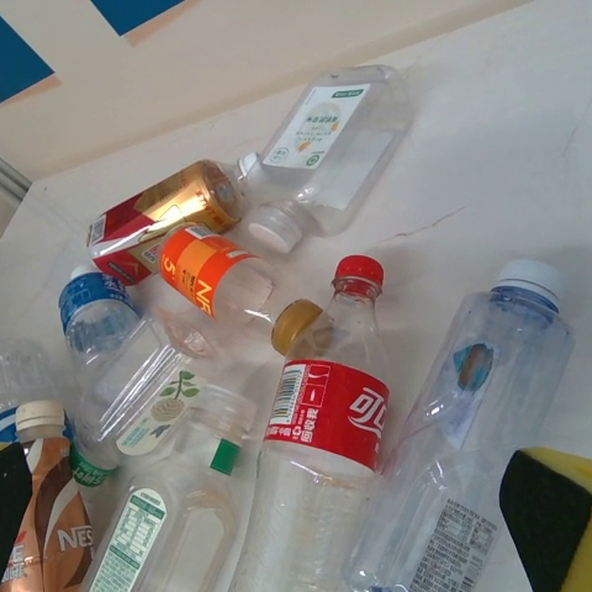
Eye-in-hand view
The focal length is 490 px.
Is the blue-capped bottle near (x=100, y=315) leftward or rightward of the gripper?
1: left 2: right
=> 1
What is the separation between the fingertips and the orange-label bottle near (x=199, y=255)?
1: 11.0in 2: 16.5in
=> 1
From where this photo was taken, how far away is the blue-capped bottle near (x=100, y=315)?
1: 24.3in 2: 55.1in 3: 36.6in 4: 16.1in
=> 4
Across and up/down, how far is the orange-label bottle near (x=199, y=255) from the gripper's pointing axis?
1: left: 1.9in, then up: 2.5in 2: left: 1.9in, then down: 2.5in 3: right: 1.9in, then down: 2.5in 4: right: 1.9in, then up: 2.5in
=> 2
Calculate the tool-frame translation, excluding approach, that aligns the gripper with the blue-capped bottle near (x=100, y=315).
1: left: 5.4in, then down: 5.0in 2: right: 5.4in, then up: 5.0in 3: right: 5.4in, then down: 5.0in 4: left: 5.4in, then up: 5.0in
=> 1
